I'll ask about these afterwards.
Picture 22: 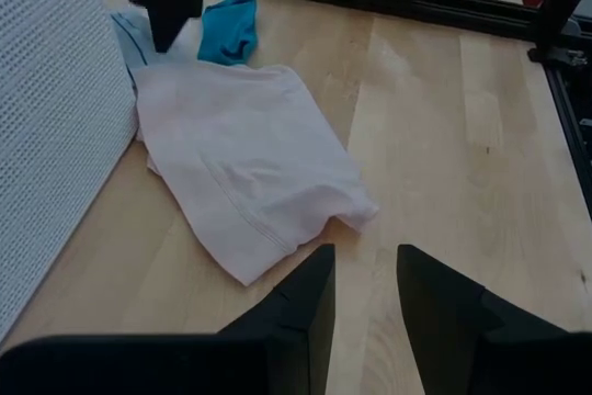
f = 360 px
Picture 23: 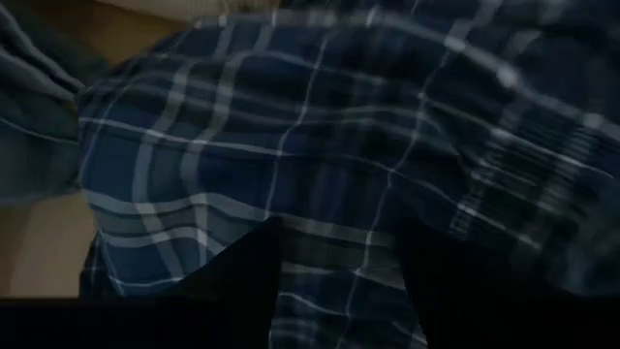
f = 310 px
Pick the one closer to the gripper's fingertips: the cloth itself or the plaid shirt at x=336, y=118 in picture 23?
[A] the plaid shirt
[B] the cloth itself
A
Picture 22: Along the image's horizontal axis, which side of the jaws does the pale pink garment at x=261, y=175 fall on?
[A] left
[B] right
A
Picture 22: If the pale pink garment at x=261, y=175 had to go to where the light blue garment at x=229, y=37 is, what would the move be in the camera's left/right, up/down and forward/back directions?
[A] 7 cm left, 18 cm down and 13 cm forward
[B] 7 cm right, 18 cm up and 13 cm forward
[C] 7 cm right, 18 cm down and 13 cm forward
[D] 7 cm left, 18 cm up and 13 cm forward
D
